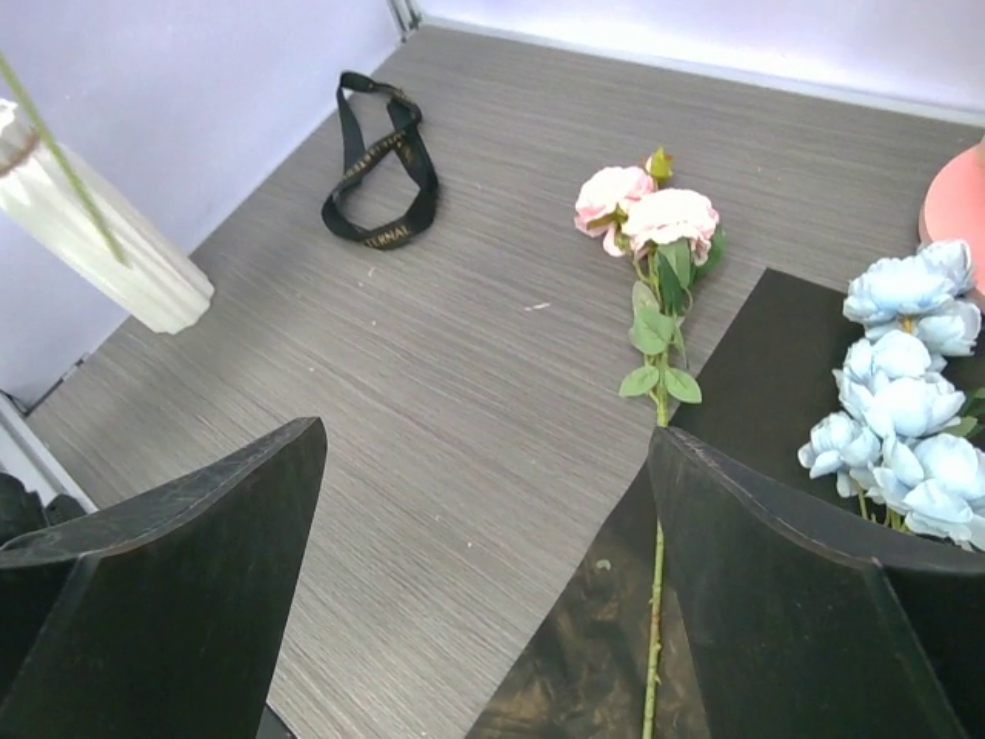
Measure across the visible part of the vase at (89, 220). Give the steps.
Physical span ~ 8.0 cm
Opposite edges: (58, 258), (116, 189)
Span in pixels = sqrt((116 - 58)**2 + (258 - 189)**2) = 90 px
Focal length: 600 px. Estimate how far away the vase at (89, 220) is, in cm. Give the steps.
Distance = focal length * physical span / span in pixels = 600 * 8.0 / 90 = 53.3 cm
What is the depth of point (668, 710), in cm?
35.9
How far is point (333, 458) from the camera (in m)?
0.513
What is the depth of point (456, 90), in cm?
73.0
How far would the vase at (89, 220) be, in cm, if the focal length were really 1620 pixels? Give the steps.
Distance = focal length * physical span / span in pixels = 1620 * 8.0 / 90 = 144.0 cm
